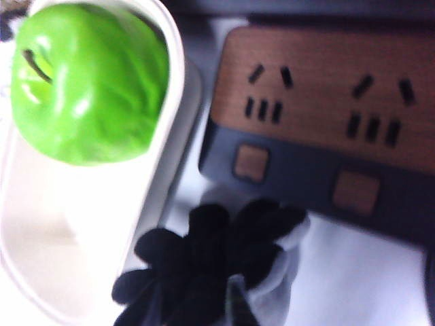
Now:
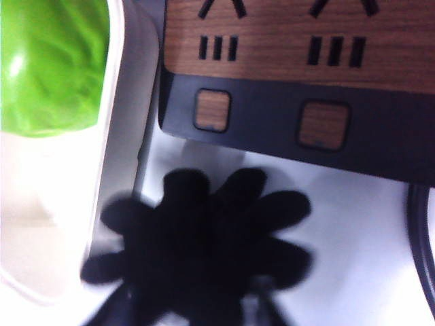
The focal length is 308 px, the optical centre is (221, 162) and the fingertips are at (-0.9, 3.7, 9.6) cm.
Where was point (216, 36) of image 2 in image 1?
[262, 100]
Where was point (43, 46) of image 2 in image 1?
[110, 94]
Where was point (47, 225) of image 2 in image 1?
[70, 244]
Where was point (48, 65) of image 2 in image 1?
[111, 110]
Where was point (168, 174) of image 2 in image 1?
[195, 209]
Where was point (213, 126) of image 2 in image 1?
[251, 177]
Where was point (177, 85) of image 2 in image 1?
[220, 136]
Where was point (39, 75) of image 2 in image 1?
[101, 118]
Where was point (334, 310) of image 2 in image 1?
out of view
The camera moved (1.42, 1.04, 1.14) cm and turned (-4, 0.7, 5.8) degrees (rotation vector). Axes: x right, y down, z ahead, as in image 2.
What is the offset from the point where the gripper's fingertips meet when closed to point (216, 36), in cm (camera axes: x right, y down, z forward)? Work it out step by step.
In image 1: (262, 100)
Lens distortion: small
Without the rotation = (262, 100) rotated by (4, -0.7, -5.8) degrees = (251, 74)
Shift in y = 74 - 36 = 38 px
Pixels from centre = 74 - 162 = -88 px
Depth = (focal length · move down - pixels from centre · move ahead) / shift = (308 · 1.04 - (-88) · 1.14) / 38 = (320.32 - (-100.32)) / 38 = 420.64 / 38 = 11.1 cm
Right of the camera = (x - centre x) · depth / focal length = (216 - 221) · 11.1 / 308 = -0.2 cm
Down from the camera = (y - centre y) · depth / focal length = (36 - 162) · 11.1 / 308 = -4.5 cm
Offset = (right, down, depth) - fingertips = (-0.2, -4.5, 11.1) - (-0.9, 3.7, 9.6) = (0.7, -8.2, 1.5) cm
Between the fingers? no
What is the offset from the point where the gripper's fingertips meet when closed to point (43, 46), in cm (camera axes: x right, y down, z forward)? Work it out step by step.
In image 1: (110, 94)
Lens distortion: small
Without the rotation = (110, 94) rotated by (4, -0.7, -5.8) degrees = (96, 83)
Shift in x = 96 - 43 = 53 px
Pixels from centre = 96 - 221 = -125 px
Depth = (focal length · move right - pixels from centre · move ahead) / shift = (308 · 1.42 - (-125) · 1.14) / 53 = (437.36 - (-142.5)) / 53 = 579.86 / 53 = 10.9 cm
Right of the camera = (x - centre x) · depth / focal length = (43 - 221) · 10.9 / 308 = -6.3 cm
Down from the camera = (y - centre y) · depth / focal length = (46 - 162) · 10.9 / 308 = -4.1 cm
Offset = (right, down, depth) - fingertips = (-6.3, -4.1, 10.9) - (-0.9, 3.7, 9.6) = (-5.4, -7.8, 1.3) cm
Between the fingers? no
